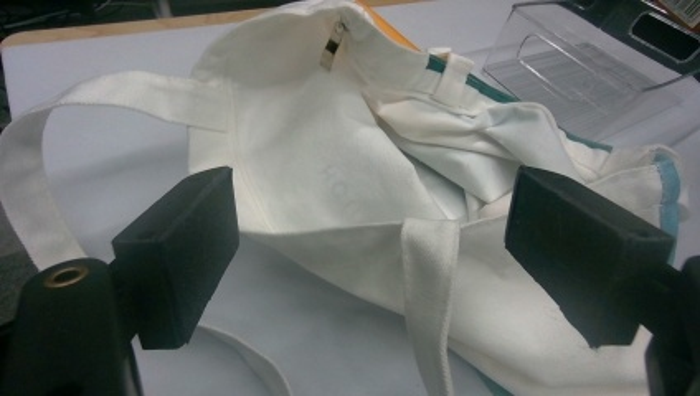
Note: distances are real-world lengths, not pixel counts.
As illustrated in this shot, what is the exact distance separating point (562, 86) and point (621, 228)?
1.348 ft

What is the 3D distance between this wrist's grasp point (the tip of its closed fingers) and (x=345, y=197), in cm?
9.2

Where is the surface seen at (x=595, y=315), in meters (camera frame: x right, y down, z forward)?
(0.052, 0.025, 0.076)

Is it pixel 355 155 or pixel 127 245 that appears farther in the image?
pixel 355 155

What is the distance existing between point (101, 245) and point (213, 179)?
0.182m

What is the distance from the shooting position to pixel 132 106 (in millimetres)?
179

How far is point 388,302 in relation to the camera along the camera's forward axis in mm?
187

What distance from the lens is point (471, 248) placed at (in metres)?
0.167

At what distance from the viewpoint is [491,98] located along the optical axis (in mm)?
297

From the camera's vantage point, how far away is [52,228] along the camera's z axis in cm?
20.0

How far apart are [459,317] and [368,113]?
0.423ft

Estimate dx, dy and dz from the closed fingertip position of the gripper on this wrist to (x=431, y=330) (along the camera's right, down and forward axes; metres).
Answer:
(0.027, 0.057, 0.033)

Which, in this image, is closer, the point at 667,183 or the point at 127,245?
the point at 127,245

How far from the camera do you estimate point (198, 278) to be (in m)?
0.081

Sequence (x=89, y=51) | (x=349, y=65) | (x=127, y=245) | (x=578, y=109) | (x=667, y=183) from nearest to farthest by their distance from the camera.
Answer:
(x=127, y=245) < (x=667, y=183) < (x=349, y=65) < (x=89, y=51) < (x=578, y=109)

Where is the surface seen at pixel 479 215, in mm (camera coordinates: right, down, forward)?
(96, 13, 266)

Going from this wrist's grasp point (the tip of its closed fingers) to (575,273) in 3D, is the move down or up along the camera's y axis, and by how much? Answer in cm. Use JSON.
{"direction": "down", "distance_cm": 2.2}

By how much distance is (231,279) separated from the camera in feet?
0.738

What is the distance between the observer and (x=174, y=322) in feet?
0.236

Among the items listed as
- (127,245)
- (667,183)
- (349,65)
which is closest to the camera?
(127,245)

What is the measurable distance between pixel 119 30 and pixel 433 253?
0.429 metres

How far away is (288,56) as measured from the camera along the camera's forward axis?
0.230 m

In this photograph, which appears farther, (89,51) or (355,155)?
(89,51)

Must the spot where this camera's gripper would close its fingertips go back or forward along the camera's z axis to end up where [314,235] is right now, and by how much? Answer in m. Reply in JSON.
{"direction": "forward", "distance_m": 0.060}

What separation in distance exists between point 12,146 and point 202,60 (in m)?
0.104

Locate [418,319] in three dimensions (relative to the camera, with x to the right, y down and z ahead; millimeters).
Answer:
(28, 49, 146)

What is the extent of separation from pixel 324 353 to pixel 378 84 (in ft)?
0.555
